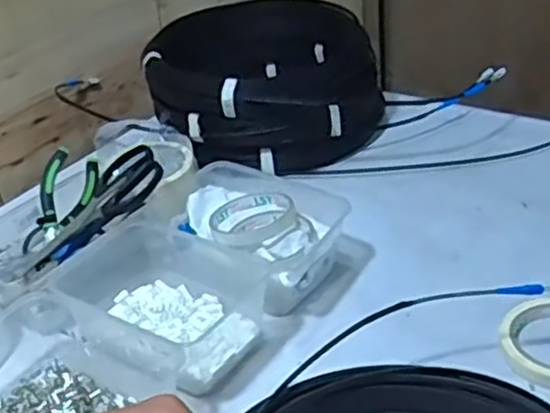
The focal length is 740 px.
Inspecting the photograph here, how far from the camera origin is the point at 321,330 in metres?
0.64

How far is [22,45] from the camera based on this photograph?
0.99 meters

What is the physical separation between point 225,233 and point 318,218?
0.09 meters

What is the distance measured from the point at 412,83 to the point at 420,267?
1.02 meters

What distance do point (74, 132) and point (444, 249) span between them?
0.60 m

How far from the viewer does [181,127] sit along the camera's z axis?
0.85 m

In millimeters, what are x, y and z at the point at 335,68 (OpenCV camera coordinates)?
(80, -184, 1004)

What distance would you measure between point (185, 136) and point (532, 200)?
37.4 centimetres

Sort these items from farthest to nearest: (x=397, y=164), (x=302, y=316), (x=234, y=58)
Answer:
(x=234, y=58) > (x=397, y=164) > (x=302, y=316)

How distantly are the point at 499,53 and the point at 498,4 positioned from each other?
3.70 inches

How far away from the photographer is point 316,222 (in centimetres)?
70.7

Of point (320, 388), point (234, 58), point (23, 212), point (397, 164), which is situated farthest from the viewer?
point (234, 58)

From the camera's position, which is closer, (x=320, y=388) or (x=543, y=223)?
(x=320, y=388)

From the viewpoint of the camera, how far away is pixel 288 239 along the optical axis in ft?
2.23

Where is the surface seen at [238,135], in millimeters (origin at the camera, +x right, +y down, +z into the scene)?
(-42, -80, 832)

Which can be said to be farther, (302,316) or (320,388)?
(302,316)

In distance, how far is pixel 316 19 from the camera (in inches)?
38.85

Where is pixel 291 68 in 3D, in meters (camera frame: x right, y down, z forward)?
(0.023, -0.192, 1.046)

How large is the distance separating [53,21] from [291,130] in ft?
1.37

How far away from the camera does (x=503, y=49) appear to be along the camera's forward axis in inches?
58.10

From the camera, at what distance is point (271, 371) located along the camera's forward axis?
61.4 cm

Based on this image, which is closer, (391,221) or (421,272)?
(421,272)

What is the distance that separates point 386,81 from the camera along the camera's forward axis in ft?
5.54
